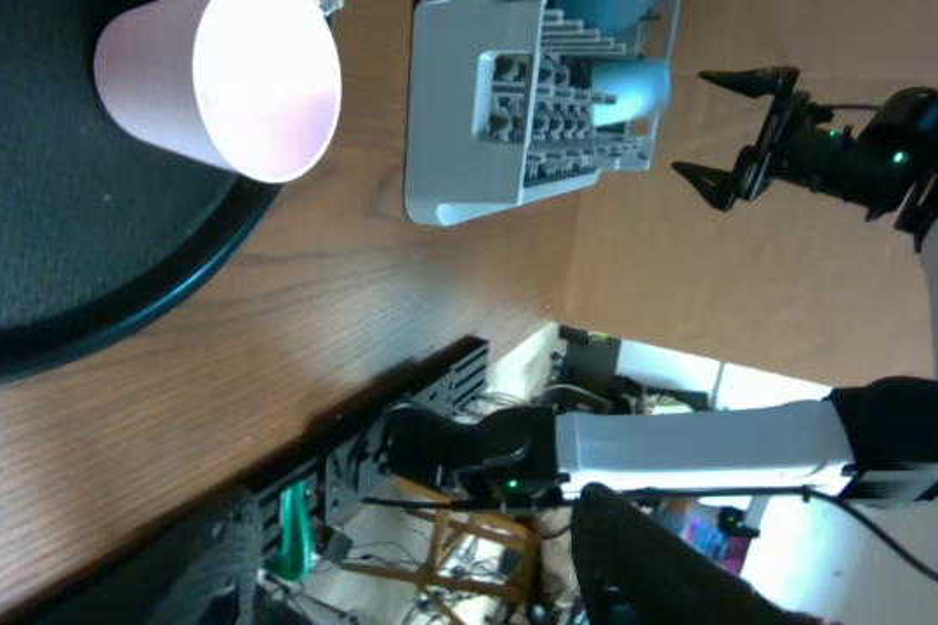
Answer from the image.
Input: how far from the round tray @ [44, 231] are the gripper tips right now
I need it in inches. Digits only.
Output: 8.8
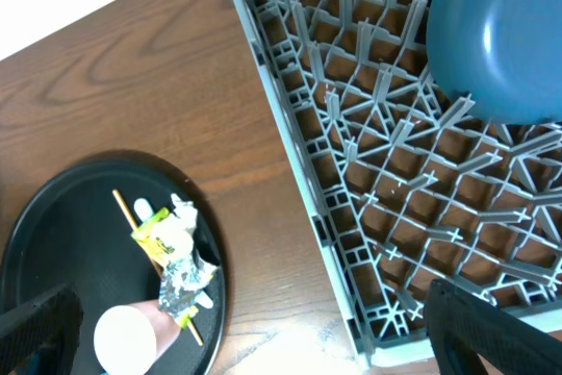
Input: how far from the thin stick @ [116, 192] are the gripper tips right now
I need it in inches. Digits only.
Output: 16.9
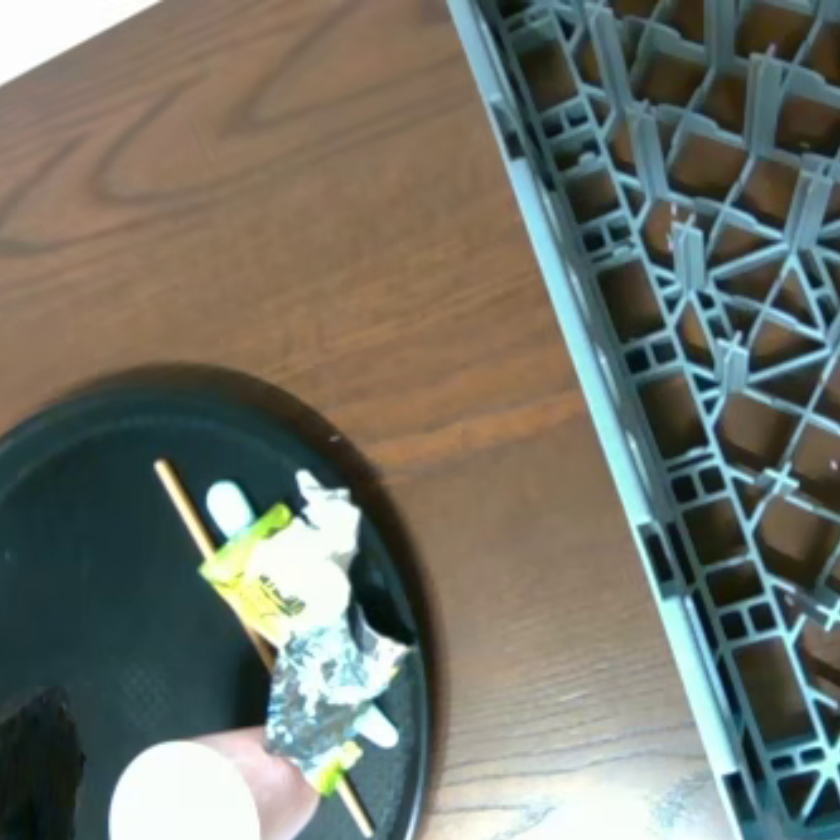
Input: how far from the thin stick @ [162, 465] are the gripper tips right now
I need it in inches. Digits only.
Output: 16.9
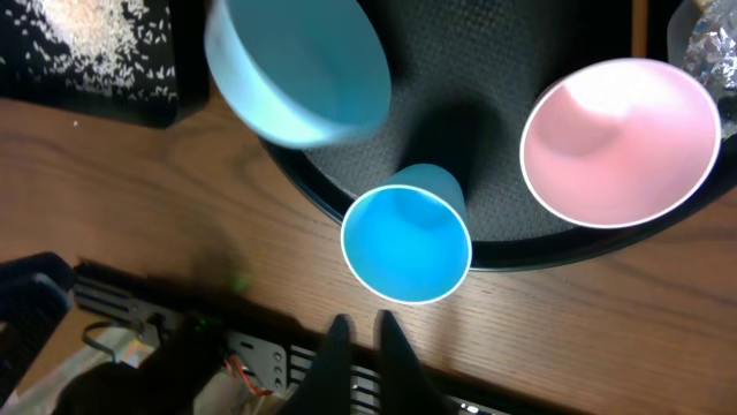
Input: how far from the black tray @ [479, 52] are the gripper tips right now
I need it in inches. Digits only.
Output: 8.4
